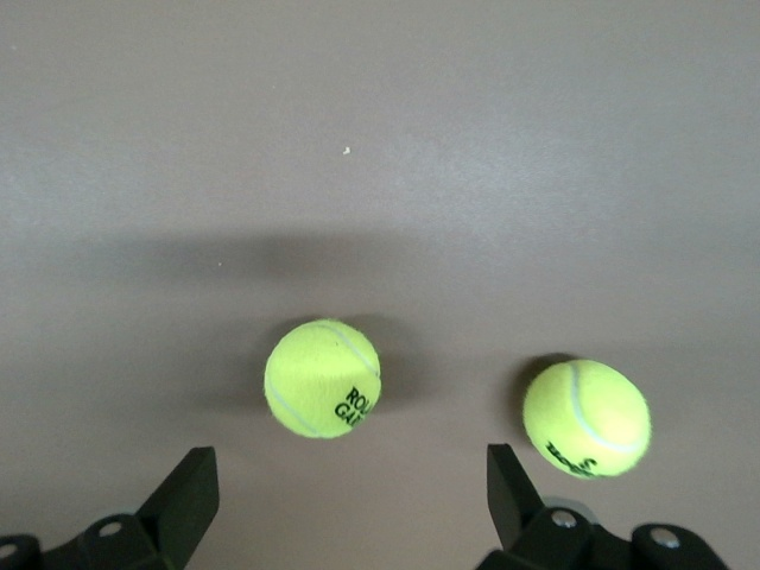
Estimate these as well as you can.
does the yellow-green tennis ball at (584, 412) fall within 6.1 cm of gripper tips Nope.
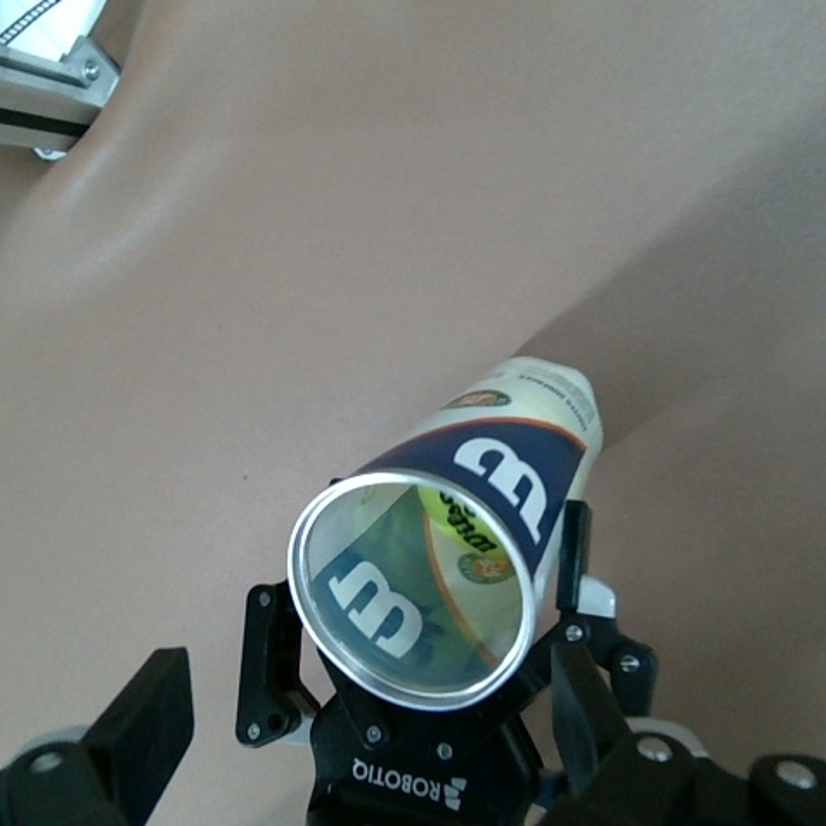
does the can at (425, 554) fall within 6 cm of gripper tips Nope.
